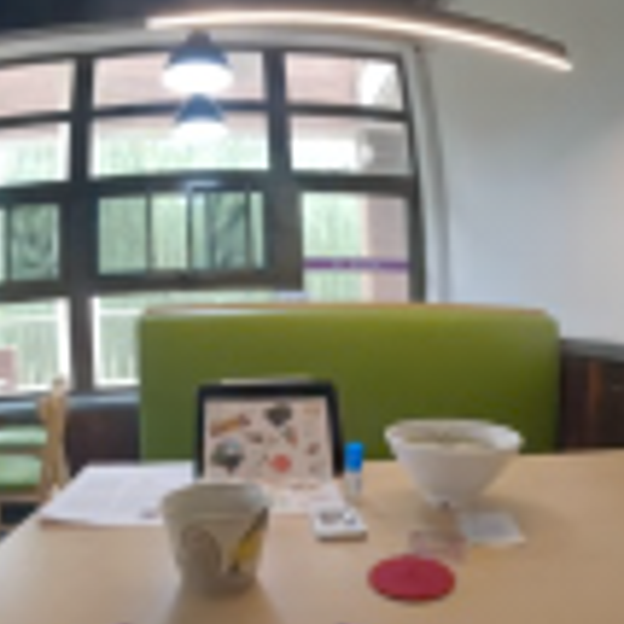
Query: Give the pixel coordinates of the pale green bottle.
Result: This photo doesn't show any pale green bottle.
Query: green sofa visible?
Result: yes
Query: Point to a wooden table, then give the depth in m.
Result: (580, 556), 0.48 meters
